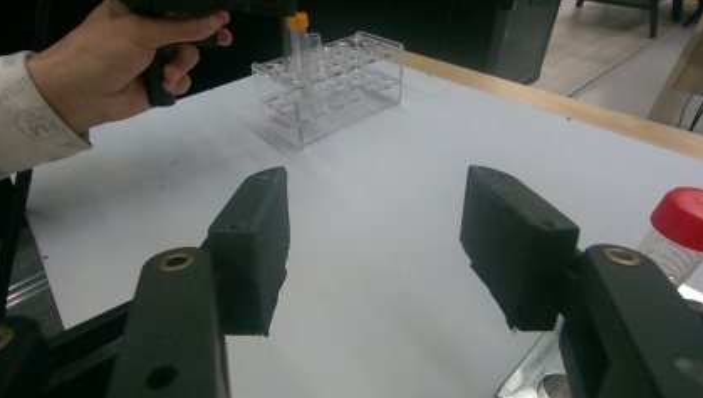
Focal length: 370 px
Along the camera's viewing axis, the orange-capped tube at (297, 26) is 35.1 centimeters out.
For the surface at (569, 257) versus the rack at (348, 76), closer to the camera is the surface at (569, 257).
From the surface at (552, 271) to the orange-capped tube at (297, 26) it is 34.3 centimeters.
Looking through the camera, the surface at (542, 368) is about 13.5 centimeters away.
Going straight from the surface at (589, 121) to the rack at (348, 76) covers 30.7 centimeters.
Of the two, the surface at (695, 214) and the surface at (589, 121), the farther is the surface at (589, 121).
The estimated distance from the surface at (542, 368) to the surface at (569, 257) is 8.4 centimeters.
